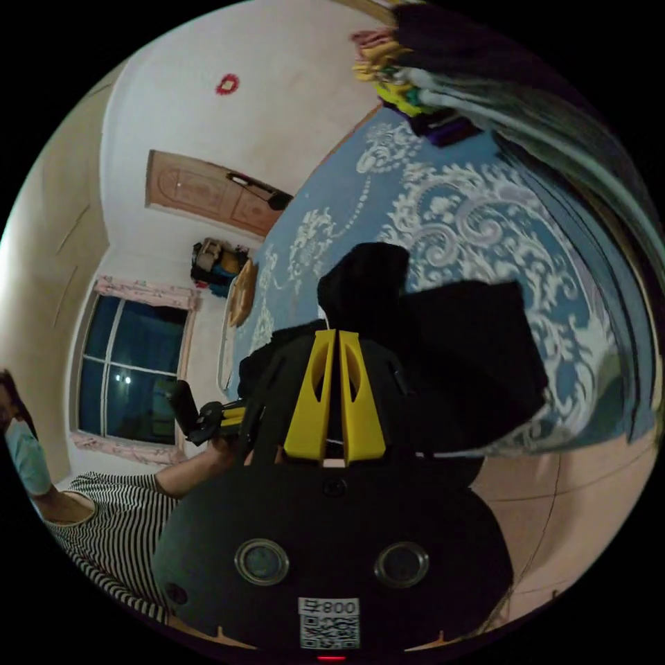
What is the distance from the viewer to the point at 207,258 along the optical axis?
2747mm

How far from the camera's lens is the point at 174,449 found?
2.795 metres

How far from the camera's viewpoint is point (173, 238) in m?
2.560

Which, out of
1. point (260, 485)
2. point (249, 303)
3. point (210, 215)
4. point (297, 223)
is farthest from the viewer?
point (210, 215)

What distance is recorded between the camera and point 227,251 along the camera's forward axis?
2.993 m

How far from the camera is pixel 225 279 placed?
3.088m

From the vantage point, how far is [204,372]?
3.066 metres

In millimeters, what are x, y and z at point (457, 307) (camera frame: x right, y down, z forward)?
(156, -37, 211)

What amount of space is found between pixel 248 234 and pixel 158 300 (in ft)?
7.085

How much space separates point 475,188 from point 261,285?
1017 millimetres

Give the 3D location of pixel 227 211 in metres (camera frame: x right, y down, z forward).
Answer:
(-1.635, -1.991, 2.445)

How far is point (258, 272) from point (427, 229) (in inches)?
42.88

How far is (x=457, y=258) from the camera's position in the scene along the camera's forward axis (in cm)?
22.9

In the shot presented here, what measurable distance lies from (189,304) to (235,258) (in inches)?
49.97

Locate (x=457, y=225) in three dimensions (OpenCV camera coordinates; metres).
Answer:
(0.190, -0.169, 0.229)

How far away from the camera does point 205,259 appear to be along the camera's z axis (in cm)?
274.4

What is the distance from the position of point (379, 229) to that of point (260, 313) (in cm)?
74.3

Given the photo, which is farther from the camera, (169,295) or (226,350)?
(169,295)

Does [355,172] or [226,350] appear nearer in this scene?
[355,172]

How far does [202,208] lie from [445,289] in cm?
357.2

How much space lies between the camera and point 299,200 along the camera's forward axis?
79.6 cm

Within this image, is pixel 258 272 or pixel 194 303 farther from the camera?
pixel 194 303

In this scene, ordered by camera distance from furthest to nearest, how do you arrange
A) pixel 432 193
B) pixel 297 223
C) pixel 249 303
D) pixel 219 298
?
pixel 219 298 → pixel 249 303 → pixel 297 223 → pixel 432 193
